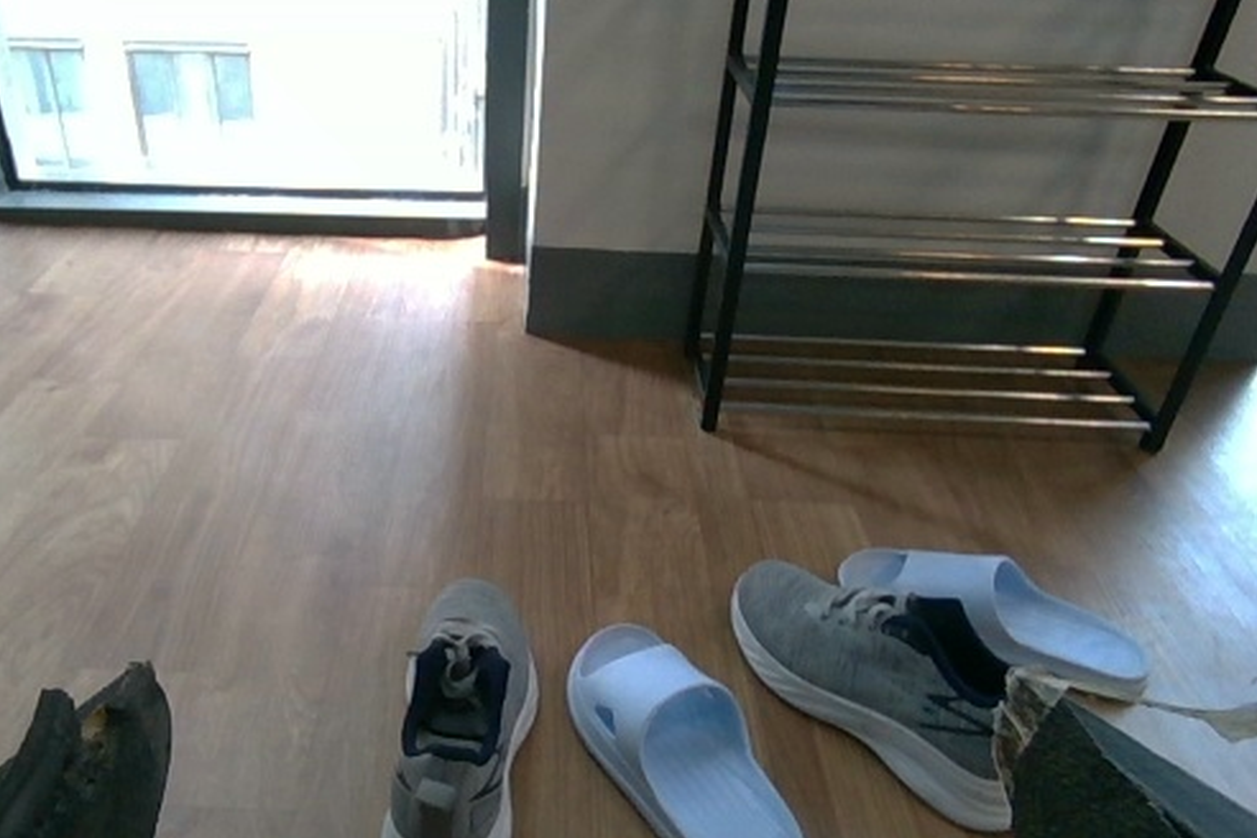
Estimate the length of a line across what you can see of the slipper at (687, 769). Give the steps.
True size ≈ 9.6 cm
Opposite edges: (639, 809), (745, 724)
Apparent size = √((745 − 639)² + (809 − 724)²) = 136 px
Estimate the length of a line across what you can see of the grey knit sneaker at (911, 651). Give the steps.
True size ≈ 11.8 cm
Opposite edges: (852, 733), (949, 601)
Apparent size = √((949 − 852)² + (733 − 601)²) = 164 px
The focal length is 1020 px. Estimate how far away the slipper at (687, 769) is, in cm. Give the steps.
Distance = focal length × true size / apparent size = 1020 × 9.6 / 136 = 72.0 cm
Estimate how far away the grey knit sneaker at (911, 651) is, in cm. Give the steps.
Distance = focal length × true size / apparent size = 1020 × 11.8 / 164 = 73.4 cm
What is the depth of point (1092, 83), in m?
1.01
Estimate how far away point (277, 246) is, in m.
1.61
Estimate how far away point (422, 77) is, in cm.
175.4
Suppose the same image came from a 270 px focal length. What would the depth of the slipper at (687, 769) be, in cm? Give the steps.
Distance = focal length × true size / apparent size = 270 × 9.6 / 136 = 19.1 cm
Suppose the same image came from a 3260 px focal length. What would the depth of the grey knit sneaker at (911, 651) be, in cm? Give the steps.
Distance = focal length × true size / apparent size = 3260 × 11.8 / 164 = 234.6 cm
